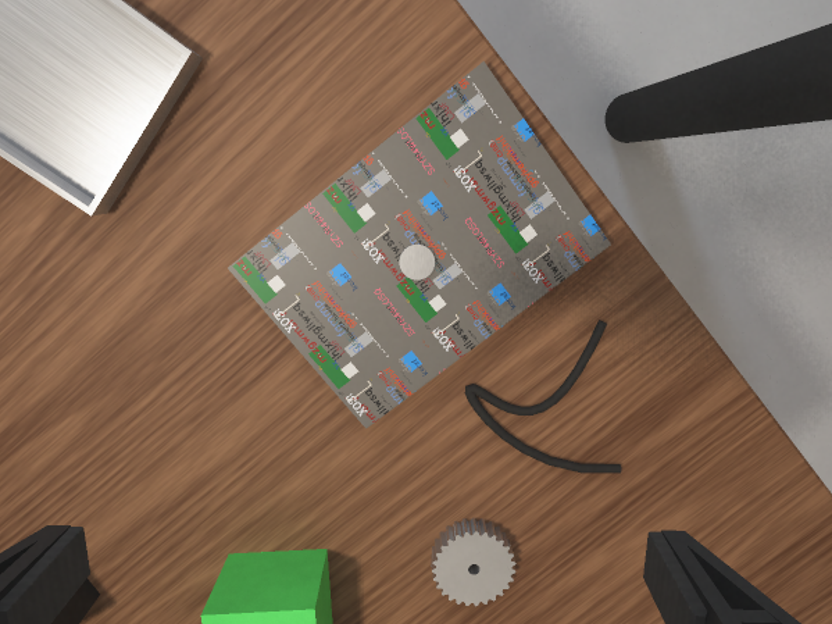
Determine the left-right offset of the book from the fingertips.
Answer: right: 1.6 cm
Tell me the gap between the fingertips and the gear.
a) 33.7 cm
b) 19.1 cm
Answer: a)
Should you shift left or right to be lined up with the tray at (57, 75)?
a) right
b) left
Answer: b)
Determine, in the wrist camera frame, whether the TCP must shift up or down to point straight at the tray.
a) down
b) up
Answer: b)
Vertical offset of the book w.r.t. gripper axis, tool frame.
a) down: 3.2 cm
b) up: 3.2 cm
Answer: b)
which direction should the robot hand go, and how much, to face the point at (428, 577) straight on
a) right: 0.6 cm / down: 21.2 cm
b) right: 0.6 cm / up: 21.2 cm
Answer: a)
How far does the hand have to reach forward to get level with the coin at (417, 261)?
a) 17.7 cm
b) 28.5 cm
c) 73.8 cm
d) 45.8 cm
Answer: b)
